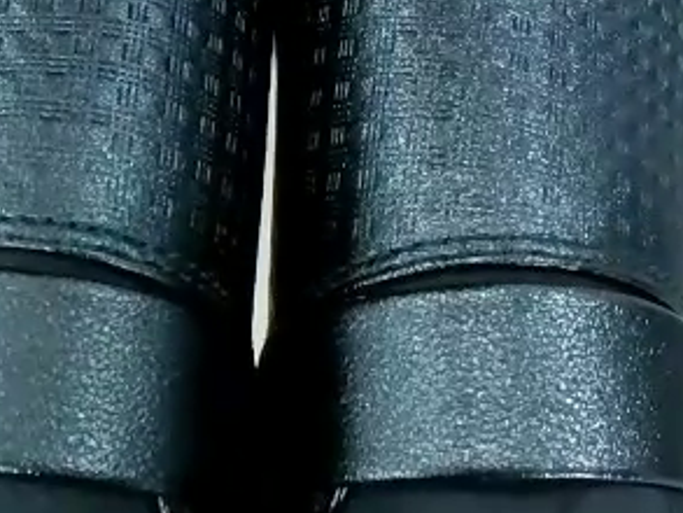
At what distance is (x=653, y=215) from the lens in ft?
0.35

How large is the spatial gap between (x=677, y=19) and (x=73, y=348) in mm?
93

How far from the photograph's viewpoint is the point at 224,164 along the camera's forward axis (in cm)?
10.7

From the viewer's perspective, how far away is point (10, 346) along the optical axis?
3.43 inches

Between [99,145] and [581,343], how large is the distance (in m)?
0.06

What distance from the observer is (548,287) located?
98 millimetres

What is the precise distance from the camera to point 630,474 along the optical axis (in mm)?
92

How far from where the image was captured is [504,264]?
9.9 centimetres

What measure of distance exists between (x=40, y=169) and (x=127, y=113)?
0.01 metres

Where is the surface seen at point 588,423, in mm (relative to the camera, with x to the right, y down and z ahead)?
(29, 18, 93)

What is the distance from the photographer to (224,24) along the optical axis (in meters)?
0.11

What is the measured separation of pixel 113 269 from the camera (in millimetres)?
95

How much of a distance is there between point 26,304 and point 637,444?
7.2 cm

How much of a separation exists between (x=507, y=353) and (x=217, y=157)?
0.04 meters

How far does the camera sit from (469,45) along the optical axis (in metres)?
0.10

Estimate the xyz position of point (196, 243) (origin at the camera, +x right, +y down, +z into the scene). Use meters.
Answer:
(-0.018, -0.002, 0.103)

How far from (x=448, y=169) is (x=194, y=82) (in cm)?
3.3

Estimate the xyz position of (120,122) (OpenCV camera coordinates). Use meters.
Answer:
(-0.026, -0.016, 0.098)
